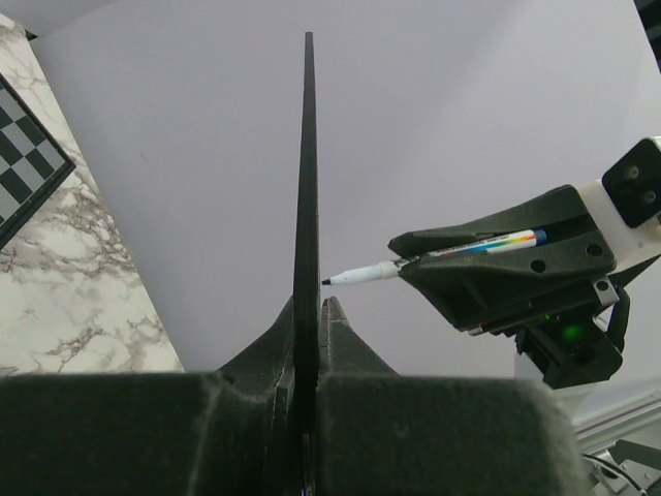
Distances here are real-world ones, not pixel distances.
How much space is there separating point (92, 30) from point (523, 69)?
29.48 inches

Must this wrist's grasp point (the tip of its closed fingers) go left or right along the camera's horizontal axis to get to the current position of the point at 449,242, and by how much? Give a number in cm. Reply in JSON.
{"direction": "right", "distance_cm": 7.1}

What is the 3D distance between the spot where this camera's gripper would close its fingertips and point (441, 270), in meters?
0.10

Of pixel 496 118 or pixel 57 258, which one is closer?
pixel 57 258

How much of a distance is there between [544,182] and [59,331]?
749 mm

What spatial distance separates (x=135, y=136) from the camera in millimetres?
707

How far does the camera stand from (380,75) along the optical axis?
0.69 m

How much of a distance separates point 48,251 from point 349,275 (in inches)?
17.92

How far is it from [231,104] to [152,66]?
15.6 cm

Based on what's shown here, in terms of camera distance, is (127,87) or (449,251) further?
(127,87)

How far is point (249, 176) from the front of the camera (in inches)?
27.95

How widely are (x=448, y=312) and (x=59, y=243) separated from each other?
509 mm

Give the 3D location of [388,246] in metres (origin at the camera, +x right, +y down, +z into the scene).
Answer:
(0.030, -0.004, 0.219)

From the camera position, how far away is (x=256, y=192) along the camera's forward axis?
2.334ft

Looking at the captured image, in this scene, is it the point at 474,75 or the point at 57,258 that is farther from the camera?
the point at 474,75

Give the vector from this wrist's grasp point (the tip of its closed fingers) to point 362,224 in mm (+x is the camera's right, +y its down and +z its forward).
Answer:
(56, -68, 557)

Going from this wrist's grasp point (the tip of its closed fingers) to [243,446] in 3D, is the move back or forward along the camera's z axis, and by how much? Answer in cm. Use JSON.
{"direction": "back", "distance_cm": 9.9}

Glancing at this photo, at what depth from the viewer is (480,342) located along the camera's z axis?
72.1 centimetres

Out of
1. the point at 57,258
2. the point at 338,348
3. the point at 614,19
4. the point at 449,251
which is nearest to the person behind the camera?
the point at 338,348

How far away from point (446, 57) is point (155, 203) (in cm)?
56.5

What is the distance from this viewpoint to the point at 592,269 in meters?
0.22

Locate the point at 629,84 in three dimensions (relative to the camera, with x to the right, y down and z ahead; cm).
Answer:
(50.3, -28.7, 68.0)

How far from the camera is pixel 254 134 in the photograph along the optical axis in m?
0.70

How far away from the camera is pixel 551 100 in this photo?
68.3 centimetres

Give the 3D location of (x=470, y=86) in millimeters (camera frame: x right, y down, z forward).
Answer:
(234, -284, 686)

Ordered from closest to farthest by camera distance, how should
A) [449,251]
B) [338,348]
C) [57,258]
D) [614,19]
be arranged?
[338,348] → [449,251] → [57,258] → [614,19]

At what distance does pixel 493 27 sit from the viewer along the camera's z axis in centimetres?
67.8
